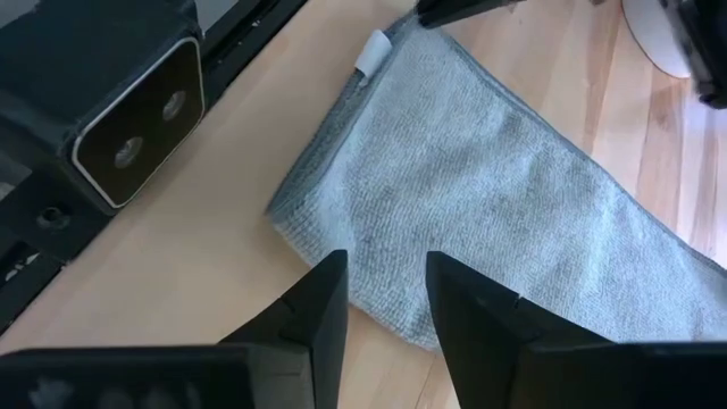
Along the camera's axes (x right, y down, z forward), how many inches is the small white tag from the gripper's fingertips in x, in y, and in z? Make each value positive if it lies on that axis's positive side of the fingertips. (-0.2, -3.5, 2.1)
